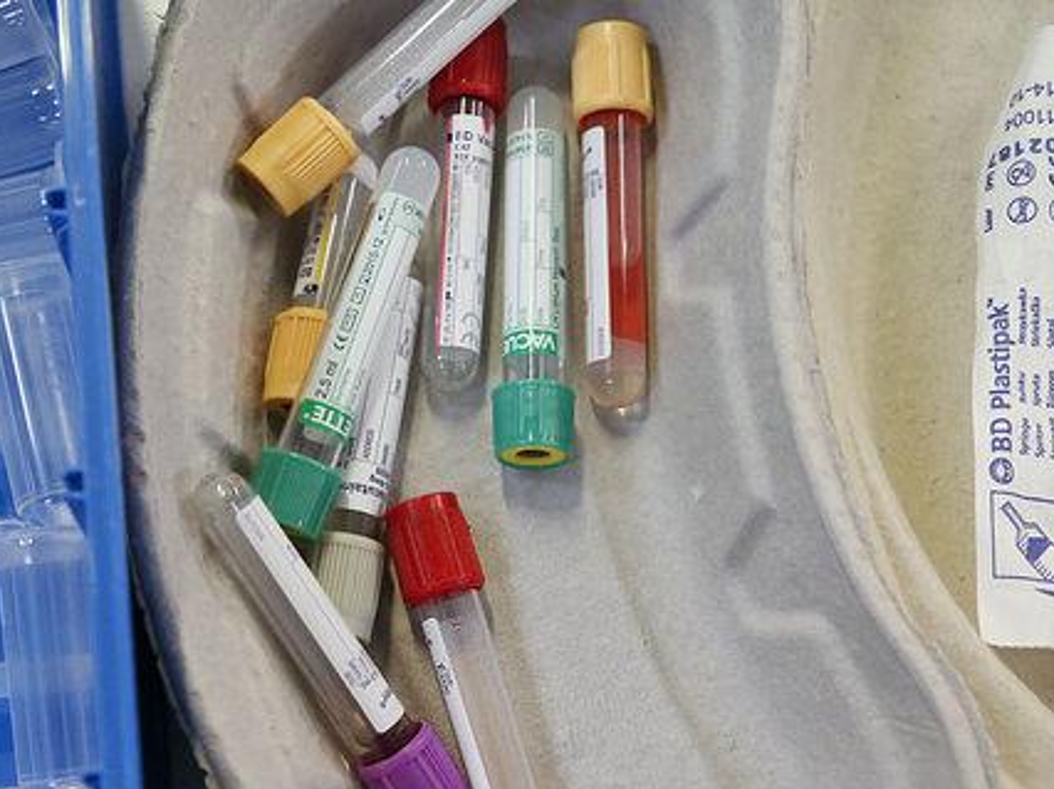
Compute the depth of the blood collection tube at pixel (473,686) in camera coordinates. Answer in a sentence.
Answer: It's roughly 59.5 centimetres from the lens.
